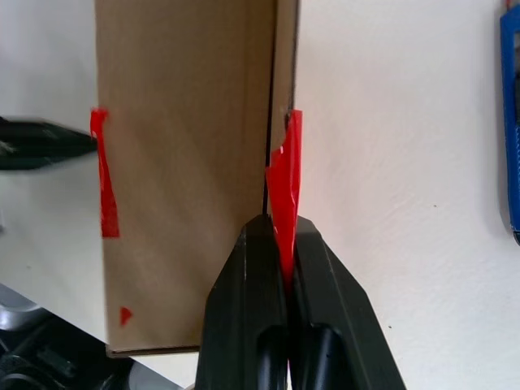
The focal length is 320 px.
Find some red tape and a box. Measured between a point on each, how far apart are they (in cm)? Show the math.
Red tape: pixel (98, 114), depth ≈ 10.9 cm
Box: pixel (196, 73), depth ≈ 10.8 cm
Offset in the image plane ≈ 3.6 cm
Depth offset = 10.9 - 10.8 = 0.1 cm
Distance = sqrt(offset in the image plane^2 + depth offset^2) = sqrt(3.6^2 + 0.1^2) = 3.6 cm
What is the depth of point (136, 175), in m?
0.108
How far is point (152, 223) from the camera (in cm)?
10.8
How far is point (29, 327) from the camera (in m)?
0.380
